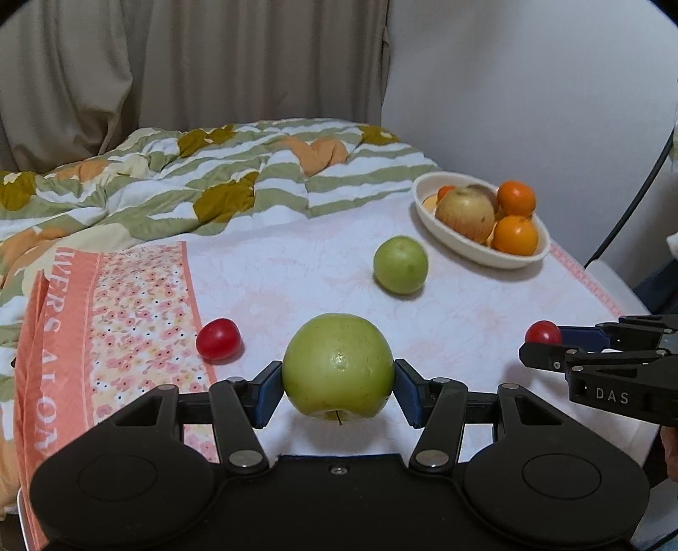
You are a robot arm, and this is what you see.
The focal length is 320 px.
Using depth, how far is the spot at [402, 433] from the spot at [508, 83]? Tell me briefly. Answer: Straight line: 105.2 cm.
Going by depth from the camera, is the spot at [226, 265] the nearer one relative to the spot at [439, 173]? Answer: Yes
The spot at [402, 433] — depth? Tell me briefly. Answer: Depth: 20.2 cm.
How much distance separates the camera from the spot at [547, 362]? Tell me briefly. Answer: 17.5 cm or so.
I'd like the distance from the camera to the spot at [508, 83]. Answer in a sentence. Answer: I'd estimate 72.9 cm.
